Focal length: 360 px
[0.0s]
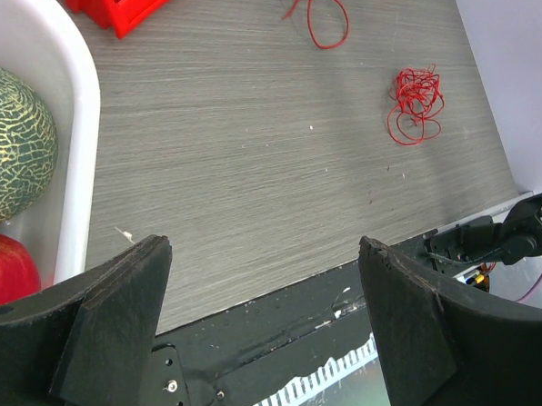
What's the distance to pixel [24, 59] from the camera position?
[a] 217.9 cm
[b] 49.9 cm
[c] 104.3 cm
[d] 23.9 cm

d

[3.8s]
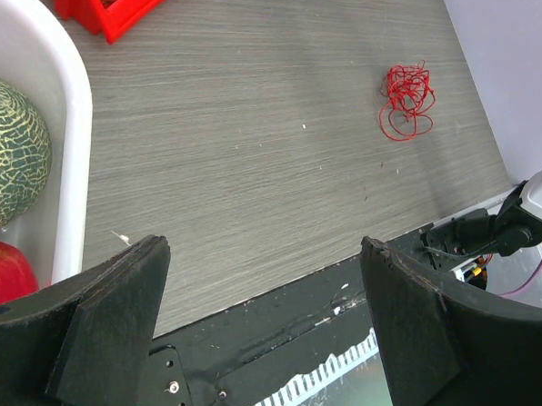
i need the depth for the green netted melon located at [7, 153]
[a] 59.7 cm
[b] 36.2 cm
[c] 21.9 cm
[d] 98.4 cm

c

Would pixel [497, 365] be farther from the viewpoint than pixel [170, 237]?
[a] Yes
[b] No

b

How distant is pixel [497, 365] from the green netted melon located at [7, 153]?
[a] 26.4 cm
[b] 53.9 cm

a

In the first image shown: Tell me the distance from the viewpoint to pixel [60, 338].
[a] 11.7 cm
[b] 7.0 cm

b

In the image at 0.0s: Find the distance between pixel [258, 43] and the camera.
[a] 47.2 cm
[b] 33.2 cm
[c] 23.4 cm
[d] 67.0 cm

a

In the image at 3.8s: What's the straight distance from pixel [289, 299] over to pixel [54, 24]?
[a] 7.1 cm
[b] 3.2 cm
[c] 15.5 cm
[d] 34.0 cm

d

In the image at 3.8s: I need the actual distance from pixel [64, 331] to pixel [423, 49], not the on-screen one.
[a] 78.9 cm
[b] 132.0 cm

a

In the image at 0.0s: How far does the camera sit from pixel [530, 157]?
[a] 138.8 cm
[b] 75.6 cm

b

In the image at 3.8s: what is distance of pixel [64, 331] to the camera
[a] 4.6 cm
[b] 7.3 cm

b

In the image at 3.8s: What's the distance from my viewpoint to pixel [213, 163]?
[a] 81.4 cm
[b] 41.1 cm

b

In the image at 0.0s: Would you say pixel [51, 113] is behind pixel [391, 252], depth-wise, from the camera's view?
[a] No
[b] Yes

b

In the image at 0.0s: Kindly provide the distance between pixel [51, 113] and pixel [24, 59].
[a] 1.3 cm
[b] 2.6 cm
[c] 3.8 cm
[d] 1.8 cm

c

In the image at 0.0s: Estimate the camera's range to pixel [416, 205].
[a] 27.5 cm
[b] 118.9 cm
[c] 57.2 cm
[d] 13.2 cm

c

